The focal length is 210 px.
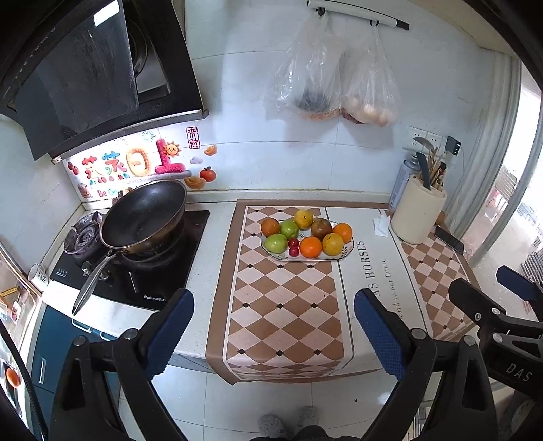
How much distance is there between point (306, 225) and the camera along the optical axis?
0.61 meters

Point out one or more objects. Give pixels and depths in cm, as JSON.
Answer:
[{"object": "white oval plate", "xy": [347, 250], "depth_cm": 57.6}, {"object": "brownish fruit", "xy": [321, 227], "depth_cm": 58.9}, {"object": "cream utensil holder", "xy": [418, 217], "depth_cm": 54.4}, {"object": "black wok", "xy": [144, 217], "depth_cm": 61.5}]

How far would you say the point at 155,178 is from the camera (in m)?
0.71

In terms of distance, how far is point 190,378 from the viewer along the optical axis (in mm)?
919

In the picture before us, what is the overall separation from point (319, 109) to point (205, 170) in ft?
1.46

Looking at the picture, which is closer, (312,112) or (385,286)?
(312,112)

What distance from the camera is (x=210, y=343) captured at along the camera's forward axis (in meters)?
0.41

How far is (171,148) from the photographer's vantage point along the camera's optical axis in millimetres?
626

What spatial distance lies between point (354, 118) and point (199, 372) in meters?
1.41

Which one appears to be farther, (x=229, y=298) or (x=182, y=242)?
(x=182, y=242)

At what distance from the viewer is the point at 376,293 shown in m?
0.49

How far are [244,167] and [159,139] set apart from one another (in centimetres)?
32.8

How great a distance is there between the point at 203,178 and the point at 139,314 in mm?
514

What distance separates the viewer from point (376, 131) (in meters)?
0.58

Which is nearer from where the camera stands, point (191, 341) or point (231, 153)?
point (191, 341)

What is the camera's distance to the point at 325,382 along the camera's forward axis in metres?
0.91

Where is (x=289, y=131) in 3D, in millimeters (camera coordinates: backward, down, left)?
(-600, -310, -51)

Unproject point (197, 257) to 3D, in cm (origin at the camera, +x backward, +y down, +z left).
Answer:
(-58.7, 8.1, 22.7)
